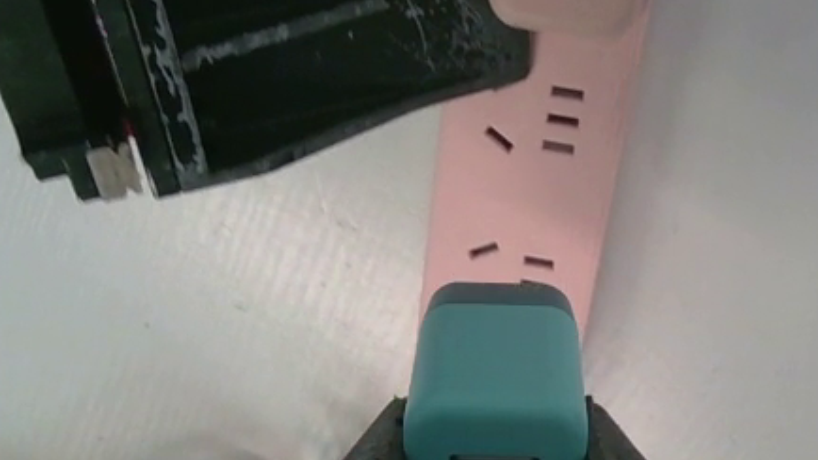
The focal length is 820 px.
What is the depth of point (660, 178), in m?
0.221
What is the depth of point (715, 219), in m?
0.223
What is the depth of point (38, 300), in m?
0.269
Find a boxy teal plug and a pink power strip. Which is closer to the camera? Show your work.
Boxy teal plug: pixel (494, 453), depth: about 11.7 cm
Pink power strip: pixel (558, 151), depth: about 19.4 cm
Comparison: 11.7 < 19.4
Closer: boxy teal plug
